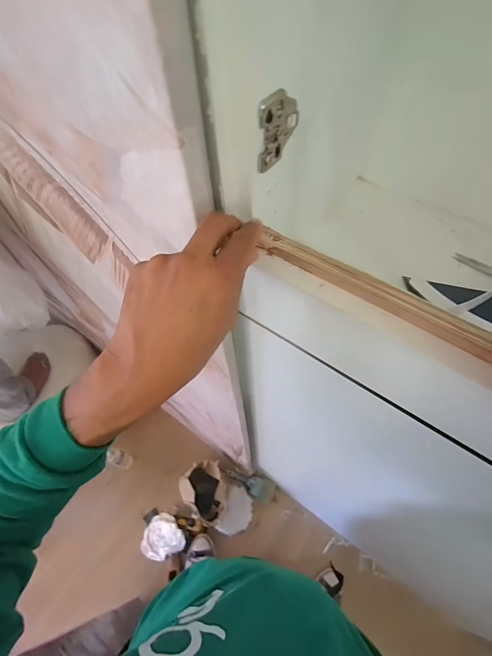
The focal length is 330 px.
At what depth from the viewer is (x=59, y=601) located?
122.3 centimetres

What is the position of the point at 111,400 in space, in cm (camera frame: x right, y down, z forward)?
(-9.6, 5.2, 23.4)

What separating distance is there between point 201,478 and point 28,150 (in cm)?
138.6

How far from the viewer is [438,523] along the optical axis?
1299mm

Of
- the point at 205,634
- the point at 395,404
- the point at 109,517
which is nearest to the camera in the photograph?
the point at 205,634

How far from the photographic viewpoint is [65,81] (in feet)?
0.781

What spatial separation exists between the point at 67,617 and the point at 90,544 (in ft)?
0.752

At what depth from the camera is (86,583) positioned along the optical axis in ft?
4.151

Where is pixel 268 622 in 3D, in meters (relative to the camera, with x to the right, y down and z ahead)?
(0.021, 0.280, 0.312)

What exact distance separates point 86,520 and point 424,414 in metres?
1.475

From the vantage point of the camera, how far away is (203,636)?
275 mm

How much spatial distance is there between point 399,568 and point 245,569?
1411mm

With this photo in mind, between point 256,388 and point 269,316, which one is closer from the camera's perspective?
point 269,316

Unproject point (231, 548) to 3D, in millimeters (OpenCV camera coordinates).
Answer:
(-54, 832, 1235)

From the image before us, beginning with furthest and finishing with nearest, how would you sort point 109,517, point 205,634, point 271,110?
1. point 109,517
2. point 205,634
3. point 271,110

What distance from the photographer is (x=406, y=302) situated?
27.7 cm

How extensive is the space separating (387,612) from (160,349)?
1.400 metres

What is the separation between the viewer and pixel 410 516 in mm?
1380

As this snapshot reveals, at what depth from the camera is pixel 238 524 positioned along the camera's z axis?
129.0 cm

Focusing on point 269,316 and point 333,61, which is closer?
point 333,61

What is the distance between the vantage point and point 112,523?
1353mm

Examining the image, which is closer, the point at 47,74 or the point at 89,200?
the point at 47,74

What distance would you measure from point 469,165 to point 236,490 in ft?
4.316
